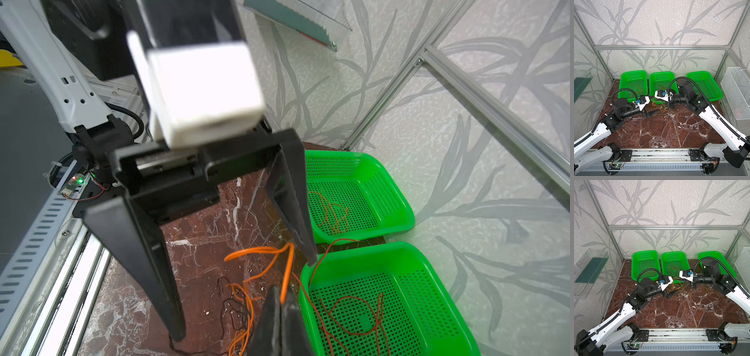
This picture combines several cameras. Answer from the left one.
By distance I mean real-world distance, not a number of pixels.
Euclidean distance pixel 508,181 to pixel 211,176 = 0.612 meters
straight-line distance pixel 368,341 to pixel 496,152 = 0.490 meters
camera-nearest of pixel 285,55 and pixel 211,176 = pixel 211,176
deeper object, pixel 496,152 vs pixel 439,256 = pixel 439,256
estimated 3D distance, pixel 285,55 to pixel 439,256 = 0.681 meters
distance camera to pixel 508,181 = 0.428 meters
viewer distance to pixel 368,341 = 0.442 meters
